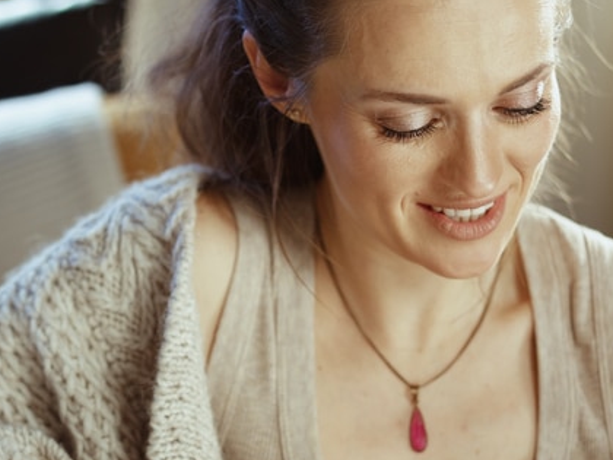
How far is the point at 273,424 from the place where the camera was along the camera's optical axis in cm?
131

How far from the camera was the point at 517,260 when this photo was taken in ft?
4.65

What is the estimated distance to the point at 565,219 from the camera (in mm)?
1406

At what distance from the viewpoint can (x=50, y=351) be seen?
125 cm

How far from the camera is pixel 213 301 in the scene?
1337 millimetres

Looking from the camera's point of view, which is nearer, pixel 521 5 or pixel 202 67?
pixel 521 5

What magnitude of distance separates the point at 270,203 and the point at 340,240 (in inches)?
2.7

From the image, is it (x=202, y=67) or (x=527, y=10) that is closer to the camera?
(x=527, y=10)

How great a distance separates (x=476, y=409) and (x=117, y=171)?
56cm

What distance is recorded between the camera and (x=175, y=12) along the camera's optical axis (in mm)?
1525

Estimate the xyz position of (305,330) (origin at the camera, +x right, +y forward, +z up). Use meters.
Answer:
(0.00, 1.35, -0.08)

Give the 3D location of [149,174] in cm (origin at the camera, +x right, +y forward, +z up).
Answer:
(-17, 177, 6)

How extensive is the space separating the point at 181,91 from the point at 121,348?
0.29 meters

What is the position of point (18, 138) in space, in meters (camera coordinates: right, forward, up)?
(-0.31, 1.72, 0.10)

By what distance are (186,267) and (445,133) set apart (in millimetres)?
231

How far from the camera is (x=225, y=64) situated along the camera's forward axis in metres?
1.43

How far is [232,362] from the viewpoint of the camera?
1.32m

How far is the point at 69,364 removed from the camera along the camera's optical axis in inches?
49.4

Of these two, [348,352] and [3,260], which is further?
[3,260]

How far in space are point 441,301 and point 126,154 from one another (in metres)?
0.52

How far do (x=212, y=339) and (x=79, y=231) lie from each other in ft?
0.47
